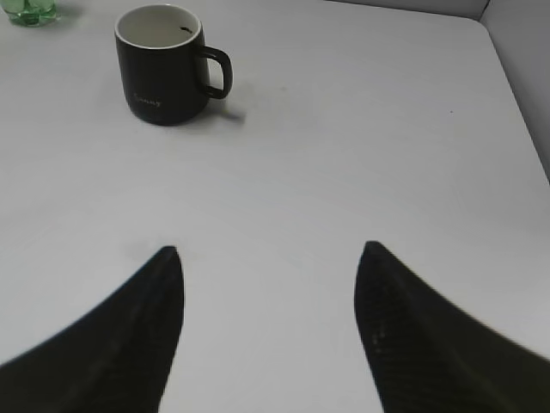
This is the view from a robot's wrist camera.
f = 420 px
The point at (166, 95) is 3.8 centimeters above the table.
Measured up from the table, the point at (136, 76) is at 5.6 centimeters.
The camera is 31.1 centimeters above the table.
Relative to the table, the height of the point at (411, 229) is 0.0 centimeters.
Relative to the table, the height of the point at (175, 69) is 6.4 centimeters.
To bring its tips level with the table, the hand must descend 20.0 centimeters.
